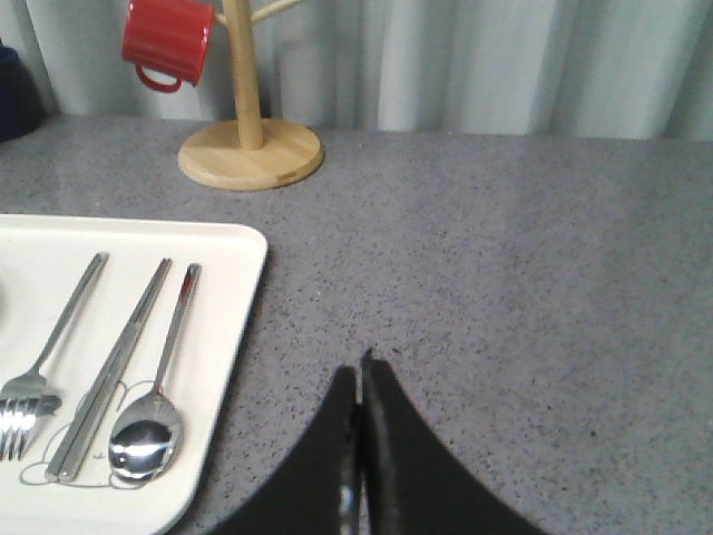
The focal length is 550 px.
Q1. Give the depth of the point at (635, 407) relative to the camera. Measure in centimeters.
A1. 33.5

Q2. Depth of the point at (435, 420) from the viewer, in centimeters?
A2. 32.3

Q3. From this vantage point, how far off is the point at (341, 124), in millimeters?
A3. 661

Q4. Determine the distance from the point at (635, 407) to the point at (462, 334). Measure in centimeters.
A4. 11.2

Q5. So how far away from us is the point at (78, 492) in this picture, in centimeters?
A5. 28.4

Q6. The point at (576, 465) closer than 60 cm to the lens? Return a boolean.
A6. True

